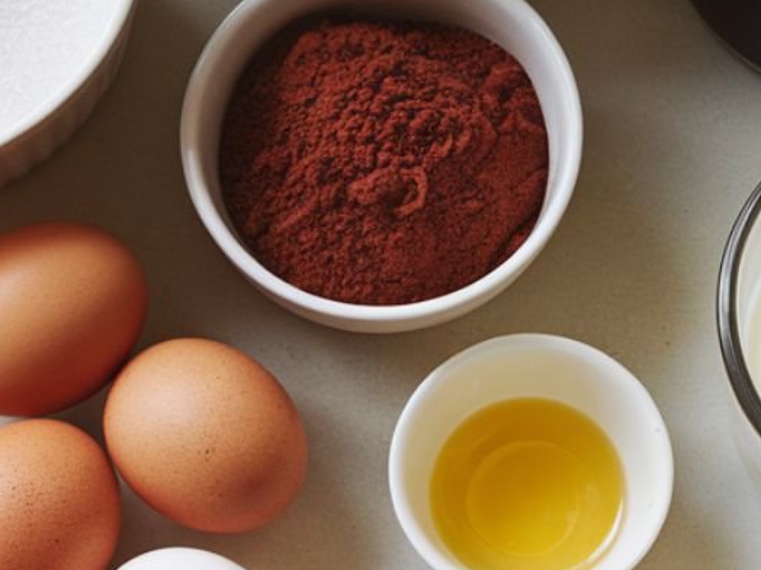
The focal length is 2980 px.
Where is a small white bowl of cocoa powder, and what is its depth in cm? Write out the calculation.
Pixel: (381, 138)
Edge pixels: (182, 163), (580, 113)
Size in the image = √((580 - 182)² + (163 - 113)²) = 401 px
Physical size ≈ 9.6 cm
Distance = focal length · physical size / size in the image = 2980 · 9.6 / 401 = 71.3 cm
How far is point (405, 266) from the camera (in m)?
0.703
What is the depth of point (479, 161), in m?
0.706
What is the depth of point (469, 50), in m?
0.724
